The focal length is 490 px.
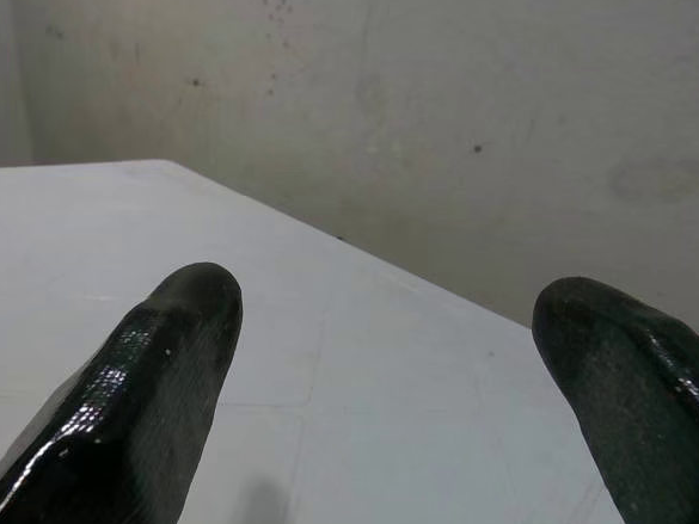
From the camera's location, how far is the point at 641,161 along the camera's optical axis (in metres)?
0.432

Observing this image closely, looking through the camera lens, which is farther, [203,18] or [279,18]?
[203,18]

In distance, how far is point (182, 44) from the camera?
852mm

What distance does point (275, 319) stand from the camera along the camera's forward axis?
383mm

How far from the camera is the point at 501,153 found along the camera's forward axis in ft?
1.704

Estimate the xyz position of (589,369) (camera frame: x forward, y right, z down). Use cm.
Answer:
(8.3, 4.2, 1.9)

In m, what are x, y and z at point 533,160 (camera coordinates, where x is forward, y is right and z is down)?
(0.498, 0.193, -0.107)

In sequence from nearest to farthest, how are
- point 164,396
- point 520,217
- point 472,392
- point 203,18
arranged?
point 164,396
point 472,392
point 520,217
point 203,18

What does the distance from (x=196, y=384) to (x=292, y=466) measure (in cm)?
19.2

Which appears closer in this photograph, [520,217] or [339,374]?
[339,374]

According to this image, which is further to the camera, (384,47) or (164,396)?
(384,47)

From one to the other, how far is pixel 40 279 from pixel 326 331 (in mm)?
232

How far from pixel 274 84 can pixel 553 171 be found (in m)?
0.466

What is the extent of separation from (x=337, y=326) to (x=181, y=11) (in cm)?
73.0

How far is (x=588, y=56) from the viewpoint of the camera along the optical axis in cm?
44.3

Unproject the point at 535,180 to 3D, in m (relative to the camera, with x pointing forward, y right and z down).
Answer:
(0.501, 0.197, -0.086)

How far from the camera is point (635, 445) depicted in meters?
0.072

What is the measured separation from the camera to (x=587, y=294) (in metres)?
0.087

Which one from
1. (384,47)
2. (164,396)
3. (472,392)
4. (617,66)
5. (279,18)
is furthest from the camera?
(279,18)

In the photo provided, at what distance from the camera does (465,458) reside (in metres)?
0.270

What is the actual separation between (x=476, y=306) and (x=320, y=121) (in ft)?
1.333

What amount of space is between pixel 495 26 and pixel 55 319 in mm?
486

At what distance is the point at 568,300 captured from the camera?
0.292 feet
